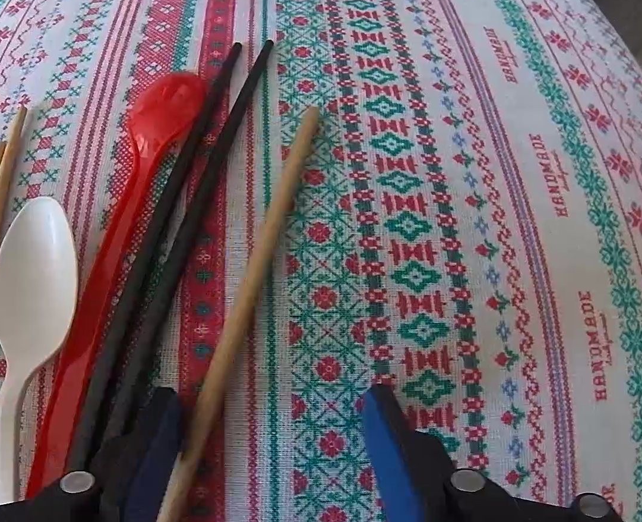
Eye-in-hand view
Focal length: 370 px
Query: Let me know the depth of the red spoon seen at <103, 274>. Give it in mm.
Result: Around 126mm.
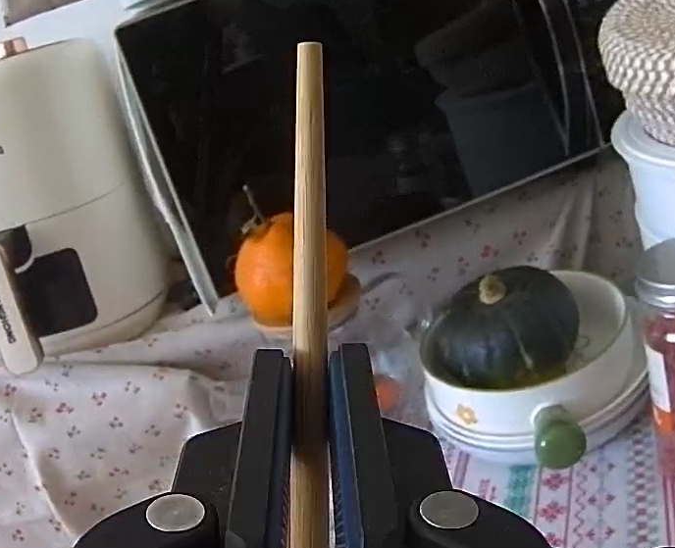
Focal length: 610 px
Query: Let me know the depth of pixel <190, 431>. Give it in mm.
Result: Around 626mm.
